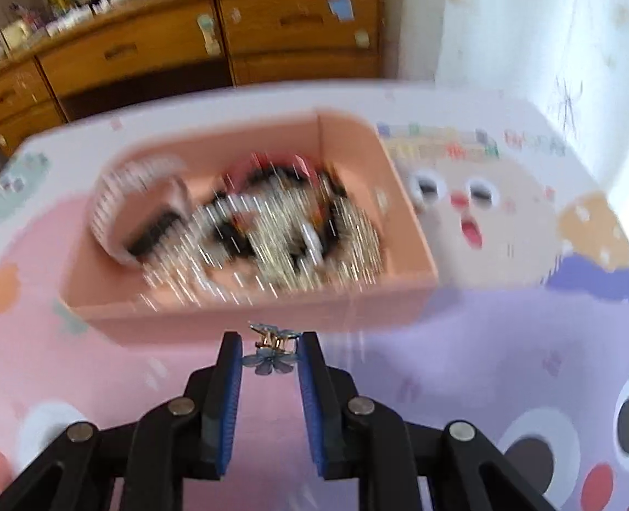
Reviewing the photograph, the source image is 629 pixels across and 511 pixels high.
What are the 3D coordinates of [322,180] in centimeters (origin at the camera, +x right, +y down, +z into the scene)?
(0.6, -4.8, 21.2)

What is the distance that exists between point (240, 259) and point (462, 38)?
38.5cm

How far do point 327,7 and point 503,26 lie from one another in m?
0.41

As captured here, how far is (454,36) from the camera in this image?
0.33 m

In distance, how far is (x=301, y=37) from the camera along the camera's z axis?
2.015ft

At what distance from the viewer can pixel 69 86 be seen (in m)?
0.61

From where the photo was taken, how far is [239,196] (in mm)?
205

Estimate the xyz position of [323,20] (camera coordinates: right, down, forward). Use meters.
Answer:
(0.036, -0.491, 0.582)

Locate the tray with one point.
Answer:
[263, 315]

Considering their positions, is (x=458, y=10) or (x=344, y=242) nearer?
(x=344, y=242)

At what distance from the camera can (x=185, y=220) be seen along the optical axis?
20.6 cm

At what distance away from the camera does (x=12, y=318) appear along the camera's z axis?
0.566ft

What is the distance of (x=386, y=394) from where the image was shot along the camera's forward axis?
6.10 inches

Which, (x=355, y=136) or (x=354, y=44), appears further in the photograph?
(x=354, y=44)

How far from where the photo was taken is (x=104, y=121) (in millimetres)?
314

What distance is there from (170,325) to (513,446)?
0.19 metres

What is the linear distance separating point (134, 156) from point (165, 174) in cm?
4.4

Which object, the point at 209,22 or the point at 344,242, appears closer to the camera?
the point at 344,242
